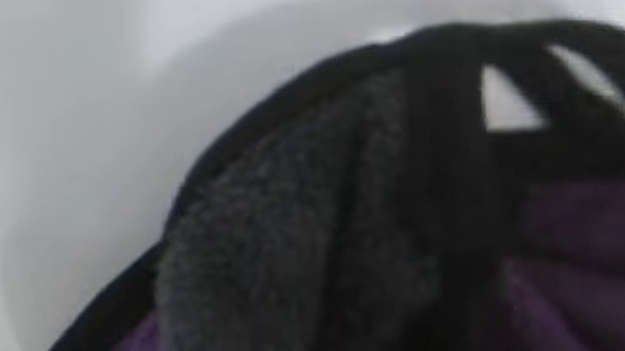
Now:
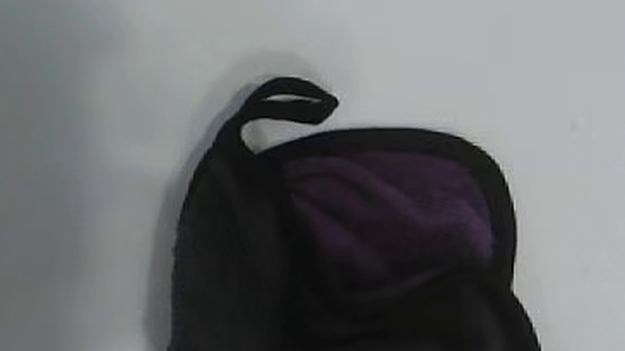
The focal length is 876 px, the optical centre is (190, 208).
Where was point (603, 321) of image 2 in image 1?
out of view
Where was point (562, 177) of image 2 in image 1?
out of view
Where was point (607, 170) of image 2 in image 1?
out of view
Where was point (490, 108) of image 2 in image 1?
out of view
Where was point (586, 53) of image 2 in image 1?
out of view
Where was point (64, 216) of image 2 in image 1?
out of view
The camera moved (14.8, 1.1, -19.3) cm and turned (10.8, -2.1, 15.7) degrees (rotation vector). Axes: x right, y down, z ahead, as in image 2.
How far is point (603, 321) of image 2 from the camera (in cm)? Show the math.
Match in image 1: out of view, so can't triangulate
Estimated depth ≈ 25.3 cm
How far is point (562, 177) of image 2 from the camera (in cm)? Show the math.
Match in image 1: out of view, so can't triangulate
Estimated depth ≈ 25.8 cm
